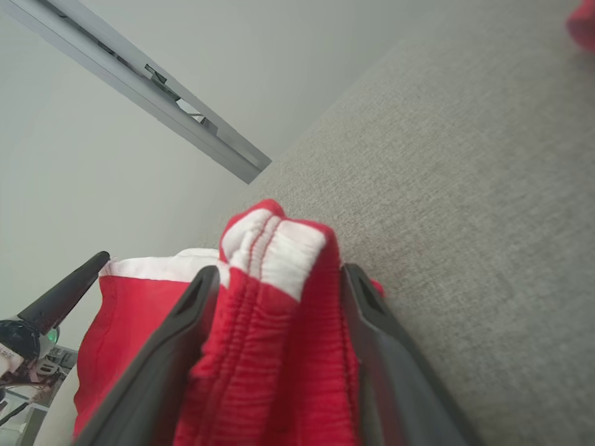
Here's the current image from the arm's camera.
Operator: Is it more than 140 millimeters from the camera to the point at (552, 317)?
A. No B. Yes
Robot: A
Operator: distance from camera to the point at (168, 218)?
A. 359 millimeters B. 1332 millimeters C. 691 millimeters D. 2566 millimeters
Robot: C
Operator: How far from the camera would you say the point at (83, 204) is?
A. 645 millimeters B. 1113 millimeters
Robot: A
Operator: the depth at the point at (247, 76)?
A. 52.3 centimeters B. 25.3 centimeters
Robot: A
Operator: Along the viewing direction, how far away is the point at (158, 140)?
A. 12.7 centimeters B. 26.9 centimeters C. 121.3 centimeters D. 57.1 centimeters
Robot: D
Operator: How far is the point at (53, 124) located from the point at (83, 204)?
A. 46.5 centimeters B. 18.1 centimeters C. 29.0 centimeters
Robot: B
